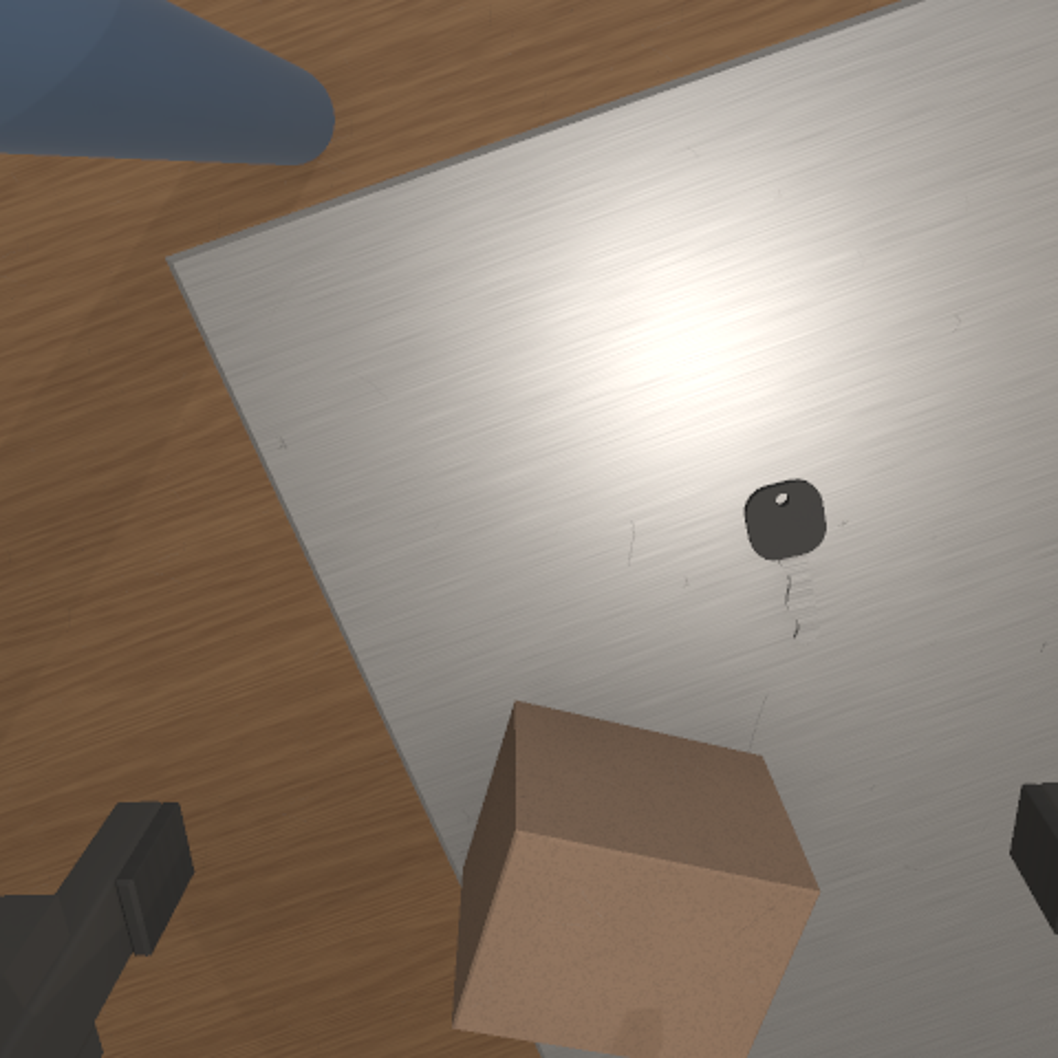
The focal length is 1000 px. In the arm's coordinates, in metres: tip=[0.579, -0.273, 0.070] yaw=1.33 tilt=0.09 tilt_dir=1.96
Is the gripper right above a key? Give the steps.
Key: pixel (790, 543)
Going straight down, the gripper lands at: (554, 471)
Offset right in the image: about 0.069 m
Offset up in the image: about -0.023 m
Image right, in the arm's axes = (cos(yaw), sin(yaw)) = (cos(1.33), sin(1.33)) = (0.238, 0.971)
Image up, in the arm's axes = (-sin(yaw), cos(yaw)) = (-0.971, 0.238)
Move = offset right * image right + offset up * image up = 0.069 * (0.238, 0.971) + (-0.023) * (-0.971, 0.238) = (0.039, 0.062) m
Goal = tip + move = (0.579, -0.273) + (0.039, 0.062) = (0.618, -0.211) m
Distance to move = sqrt(0.039^2 + 0.062^2) = 0.073 m
Lined up (within 0.02 m)? 0.073 >= 0.02, so no
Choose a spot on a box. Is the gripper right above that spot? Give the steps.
Box: pixel (627, 891)
Going straight down, the gripper lands at: (554, 471)
Offset right in the image: about 0.013 m
Offset up in the image: about -0.092 m
Image right, in the arm's axes = (cos(yaw), sin(yaw)) = (cos(1.33), sin(1.33)) = (0.238, 0.971)
Image up, in the arm's axes = (-sin(yaw), cos(yaw)) = (-0.971, 0.238)
Move = offset right * image right + offset up * image up = 0.013 * (0.238, 0.971) + (-0.092) * (-0.971, 0.238) = (0.092, -0.009) m
Goal = tip + move = (0.579, -0.273) + (0.092, -0.009) = (0.671, -0.282) m
Distance to move = sqrt(0.092^2 + (-0.009)^2) = 0.092 m
Lined up (within 0.02 m)? 0.092 >= 0.02, so no
